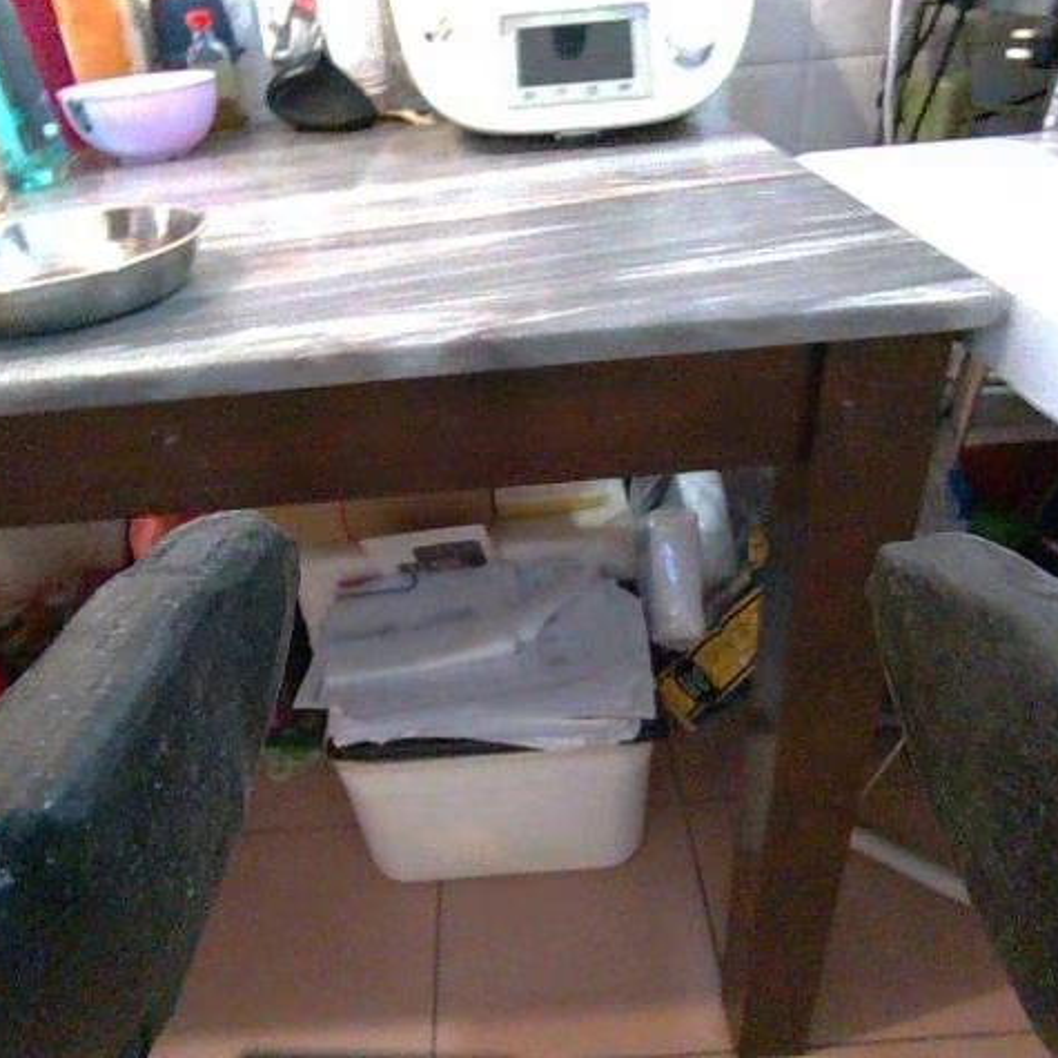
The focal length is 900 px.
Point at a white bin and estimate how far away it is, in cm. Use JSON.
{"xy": [531, 811], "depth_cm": 85.9}
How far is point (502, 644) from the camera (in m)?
0.853
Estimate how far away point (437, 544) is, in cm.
93.0
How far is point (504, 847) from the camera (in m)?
0.895
